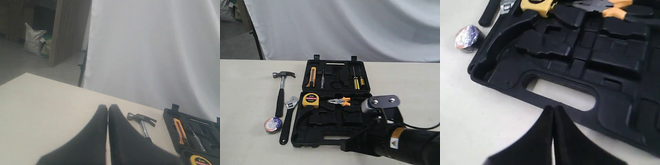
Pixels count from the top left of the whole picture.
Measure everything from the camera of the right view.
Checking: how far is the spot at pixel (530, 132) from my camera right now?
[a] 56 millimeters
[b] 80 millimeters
[b] 80 millimeters
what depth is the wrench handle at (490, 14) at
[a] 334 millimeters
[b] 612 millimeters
[a] 334 millimeters
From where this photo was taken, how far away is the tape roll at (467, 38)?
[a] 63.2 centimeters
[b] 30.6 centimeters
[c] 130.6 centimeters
[b] 30.6 centimeters
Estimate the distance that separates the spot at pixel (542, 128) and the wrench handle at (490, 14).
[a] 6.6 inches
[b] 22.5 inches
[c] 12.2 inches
[c] 12.2 inches
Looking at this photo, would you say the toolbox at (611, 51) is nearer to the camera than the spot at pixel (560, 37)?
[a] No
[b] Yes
[b] Yes
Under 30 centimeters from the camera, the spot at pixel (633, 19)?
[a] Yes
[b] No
[a] Yes
